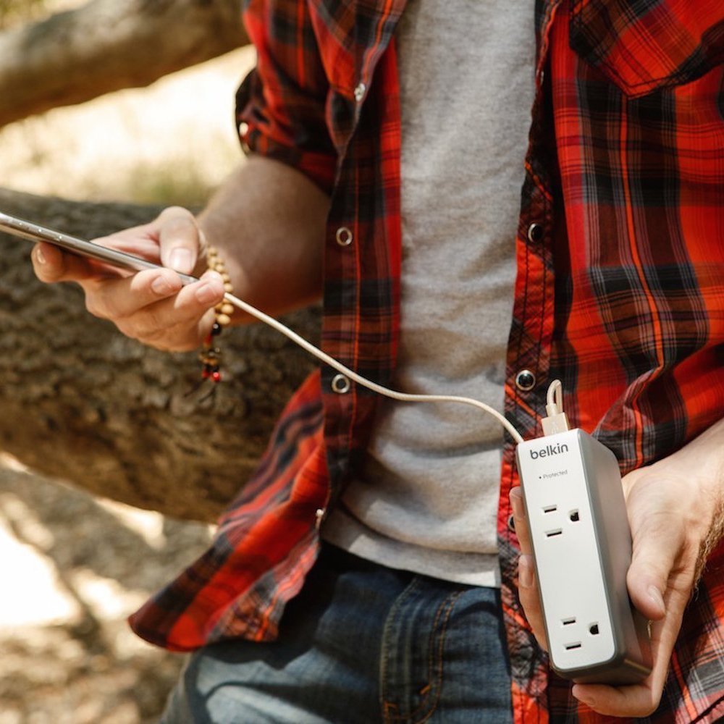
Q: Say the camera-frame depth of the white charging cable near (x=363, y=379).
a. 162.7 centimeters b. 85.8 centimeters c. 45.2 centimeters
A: b
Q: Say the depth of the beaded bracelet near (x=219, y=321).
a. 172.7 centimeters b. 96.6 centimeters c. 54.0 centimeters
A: b
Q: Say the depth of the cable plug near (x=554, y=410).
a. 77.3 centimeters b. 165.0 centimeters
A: a
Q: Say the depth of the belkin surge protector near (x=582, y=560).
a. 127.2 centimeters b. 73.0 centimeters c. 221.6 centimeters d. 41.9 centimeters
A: b
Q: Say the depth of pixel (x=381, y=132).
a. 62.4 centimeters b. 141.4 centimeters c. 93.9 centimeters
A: c
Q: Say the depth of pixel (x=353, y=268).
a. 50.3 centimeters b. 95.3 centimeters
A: b
